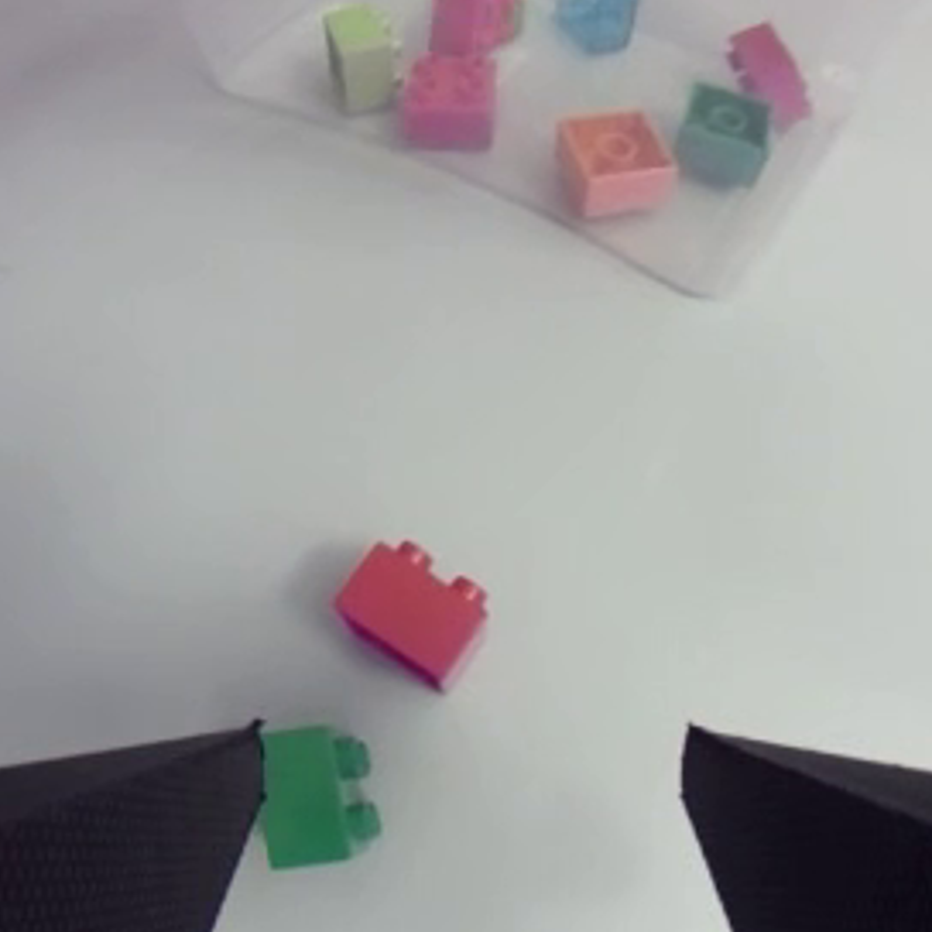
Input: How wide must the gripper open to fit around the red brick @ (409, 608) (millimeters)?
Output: Around 22 millimeters, I'd say.
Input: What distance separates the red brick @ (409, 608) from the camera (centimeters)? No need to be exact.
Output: Somewhere near 18 centimeters.
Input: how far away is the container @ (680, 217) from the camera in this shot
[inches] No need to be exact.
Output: 10 inches.
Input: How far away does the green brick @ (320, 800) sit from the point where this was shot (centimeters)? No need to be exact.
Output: That's 17 centimeters.
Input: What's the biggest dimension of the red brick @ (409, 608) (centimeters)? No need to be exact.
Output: It's 3 centimeters long.
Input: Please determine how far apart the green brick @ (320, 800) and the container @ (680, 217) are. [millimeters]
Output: They're about 219 millimeters apart.
